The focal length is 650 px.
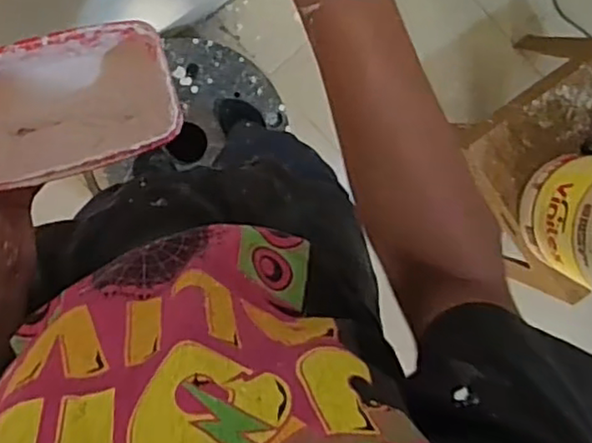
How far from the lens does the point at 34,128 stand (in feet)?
1.703

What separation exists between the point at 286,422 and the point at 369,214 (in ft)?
0.547

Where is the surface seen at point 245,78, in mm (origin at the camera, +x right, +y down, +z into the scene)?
(-121, -347, 1517)

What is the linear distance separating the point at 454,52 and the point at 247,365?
5.969 ft

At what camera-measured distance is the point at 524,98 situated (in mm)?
1514

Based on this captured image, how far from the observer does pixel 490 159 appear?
1537 mm

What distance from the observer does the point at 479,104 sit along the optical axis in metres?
1.937

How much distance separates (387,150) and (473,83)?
1.658m

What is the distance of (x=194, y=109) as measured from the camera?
1.523 m

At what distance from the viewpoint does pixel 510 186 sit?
60.98 inches

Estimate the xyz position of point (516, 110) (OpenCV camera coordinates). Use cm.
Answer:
(50.6, -26.6, 151.7)

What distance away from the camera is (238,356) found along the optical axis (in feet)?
1.095

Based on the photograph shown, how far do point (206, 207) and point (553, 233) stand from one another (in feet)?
3.532

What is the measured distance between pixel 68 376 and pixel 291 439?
4.99 inches

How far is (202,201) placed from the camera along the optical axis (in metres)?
0.560

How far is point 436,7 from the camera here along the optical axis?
6.384ft

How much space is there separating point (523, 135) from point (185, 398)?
1.386m

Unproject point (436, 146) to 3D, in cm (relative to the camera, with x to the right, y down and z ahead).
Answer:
(8.5, -4.9, 40.3)
